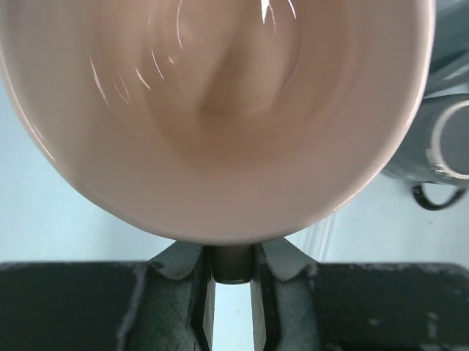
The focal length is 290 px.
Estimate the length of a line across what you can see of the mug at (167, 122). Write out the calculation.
Real size ≈ 10.9 cm
Opposite edges: (22, 122), (410, 122)
Size in the image = 410 − 22 = 388 px
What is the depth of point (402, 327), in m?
0.029
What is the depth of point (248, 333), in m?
0.345
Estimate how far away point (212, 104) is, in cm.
13.2
